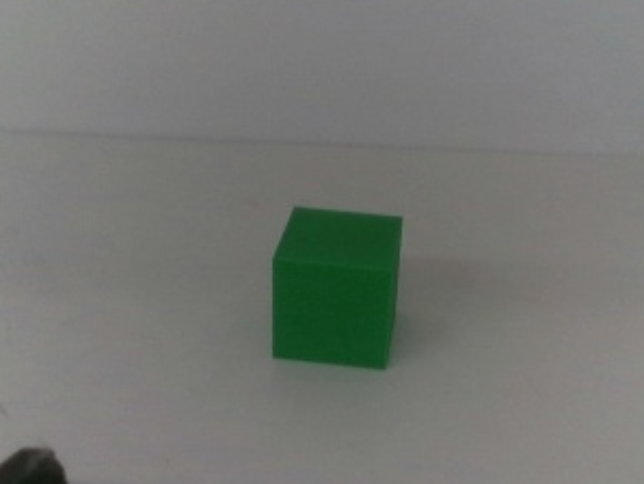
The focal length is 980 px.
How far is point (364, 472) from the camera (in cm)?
37.3
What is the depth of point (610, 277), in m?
0.513
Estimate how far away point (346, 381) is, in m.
0.420
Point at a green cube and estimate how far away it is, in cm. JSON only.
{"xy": [340, 288], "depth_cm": 41.2}
